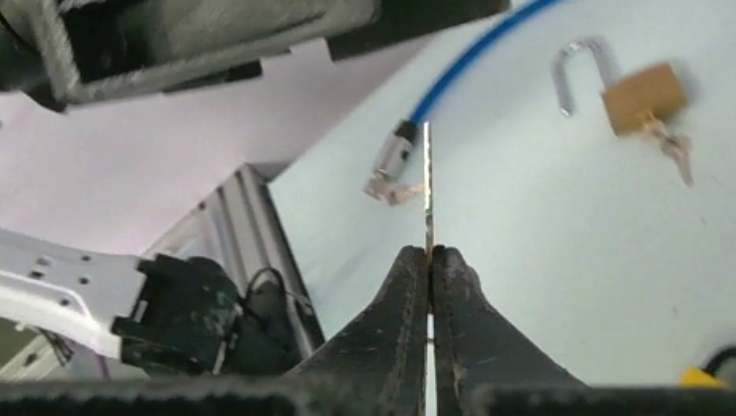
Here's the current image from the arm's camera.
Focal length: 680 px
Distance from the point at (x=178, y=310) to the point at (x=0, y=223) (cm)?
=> About 39.7 centimetres.
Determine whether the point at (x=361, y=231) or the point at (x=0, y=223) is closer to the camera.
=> Going with the point at (x=361, y=231).
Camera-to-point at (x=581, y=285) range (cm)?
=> It's roughly 46.1 centimetres from the lens.
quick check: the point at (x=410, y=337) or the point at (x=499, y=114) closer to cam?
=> The point at (x=410, y=337).
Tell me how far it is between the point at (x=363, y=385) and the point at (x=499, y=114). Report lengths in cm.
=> They're about 55.7 centimetres apart.
